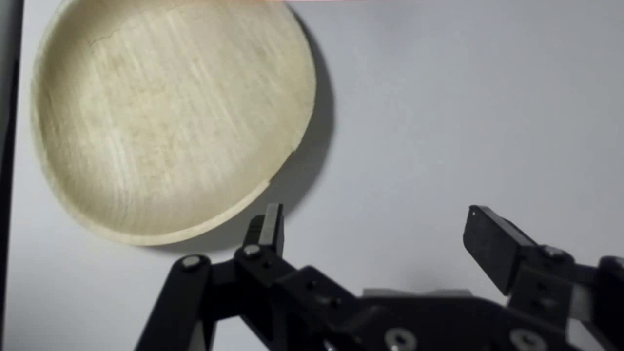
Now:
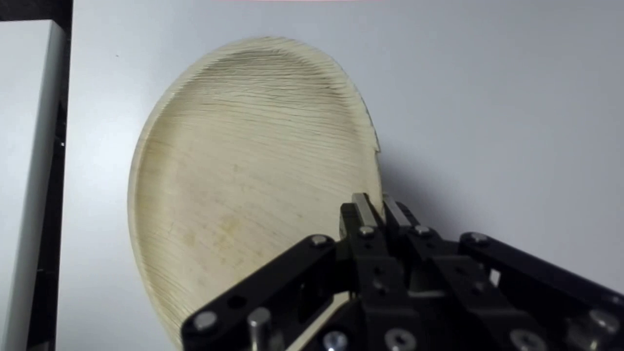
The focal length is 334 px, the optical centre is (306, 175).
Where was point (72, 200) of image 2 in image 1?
[22, 167]
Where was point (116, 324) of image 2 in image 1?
[58, 299]
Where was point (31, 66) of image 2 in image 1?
out of view
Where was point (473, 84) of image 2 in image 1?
[485, 32]
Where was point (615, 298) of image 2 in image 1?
on the gripper
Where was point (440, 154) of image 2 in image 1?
[431, 124]
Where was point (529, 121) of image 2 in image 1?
[560, 81]
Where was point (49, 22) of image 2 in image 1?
out of view
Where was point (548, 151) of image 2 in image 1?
[583, 123]
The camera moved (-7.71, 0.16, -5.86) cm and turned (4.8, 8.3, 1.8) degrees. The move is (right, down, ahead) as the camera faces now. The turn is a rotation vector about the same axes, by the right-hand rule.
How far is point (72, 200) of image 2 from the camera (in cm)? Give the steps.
Match in image 1: (22, 167)
Lens distortion: small
With the camera's turn undone = (22, 167) rotated by (-4.8, -8.3, -1.8) degrees = (-75, 207)
Parallax in x = -75 - 72 = -147 px
Pixels from centre = -75 - 306 = -381 px
Depth = (focal length · move right - pixels from centre · move ahead) / parallax = (334 · (-7.71) - (-381) · (-5.86)) / (-147) = (-2575.14 - 2232.66) / (-147) = -4807.8 / (-147) = 32.7 cm
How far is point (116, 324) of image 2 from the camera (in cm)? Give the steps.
Match in image 1: (58, 299)
Lens distortion: small
With the camera's turn undone = (58, 299) rotated by (-4.8, -8.3, -1.8) degrees = (-34, 362)
Parallax in x = -34 - 116 = -150 px
Pixels from centre = -34 - 306 = -340 px
Depth = (focal length · move right - pixels from centre · move ahead) / parallax = (334 · (-7.71) - (-340) · (-5.86)) / (-150) = (-2575.14 - 1992.4) / (-150) = -4567.54 / (-150) = 30.5 cm
